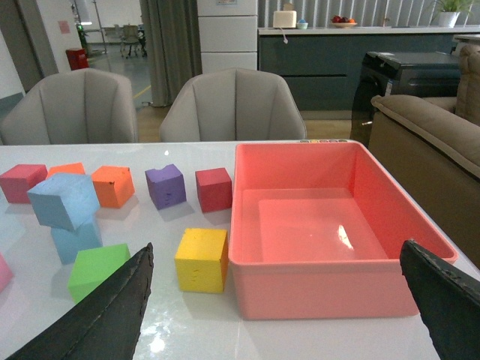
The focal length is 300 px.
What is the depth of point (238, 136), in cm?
110.2
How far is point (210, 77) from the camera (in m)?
1.048
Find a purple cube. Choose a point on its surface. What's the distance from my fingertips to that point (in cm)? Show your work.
Where the fingertips would meet: at (263, 250), depth ~ 10.0 cm
Purple cube: at (166, 183), depth ~ 56.1 cm
Ahead = object depth - fingertip depth = 56.1 - 10.0 = 46.1 cm
Right of the fingertips ~ -14.7 cm
Down from the fingertips ~ -2.3 cm
Distance = sqrt(ahead**2 + right**2 + down**2) = sqrt(46.1**2 + (-14.7)**2 + (-2.3)**2) = 48.4 cm
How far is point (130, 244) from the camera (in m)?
0.497
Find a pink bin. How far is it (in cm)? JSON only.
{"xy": [324, 220], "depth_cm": 53.7}
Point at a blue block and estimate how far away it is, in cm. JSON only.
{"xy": [64, 200], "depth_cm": 40.2}
